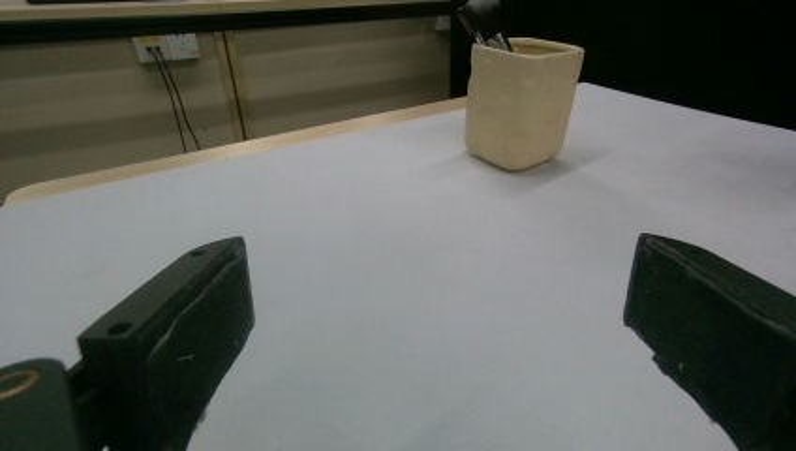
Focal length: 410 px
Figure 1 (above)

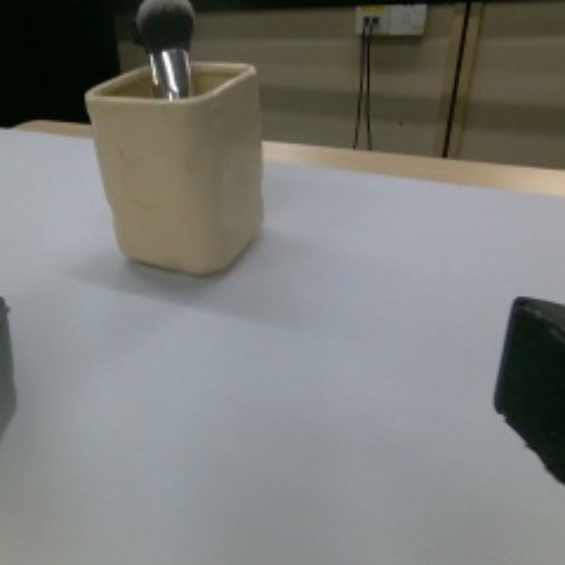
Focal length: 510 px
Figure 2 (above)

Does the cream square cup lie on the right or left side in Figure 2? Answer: Left.
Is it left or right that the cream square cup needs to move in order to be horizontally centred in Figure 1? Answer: Left.
